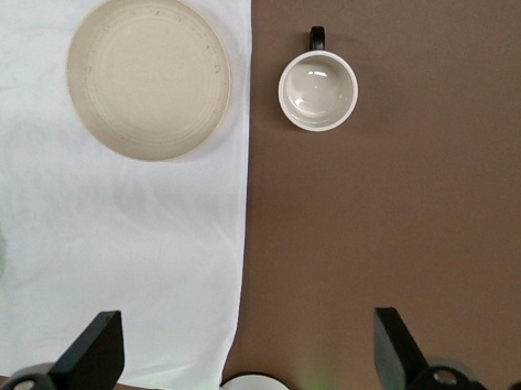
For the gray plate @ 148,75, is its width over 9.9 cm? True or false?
true
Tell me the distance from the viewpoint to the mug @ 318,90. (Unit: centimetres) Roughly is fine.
around 58 cm
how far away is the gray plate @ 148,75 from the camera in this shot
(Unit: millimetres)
around 593 mm
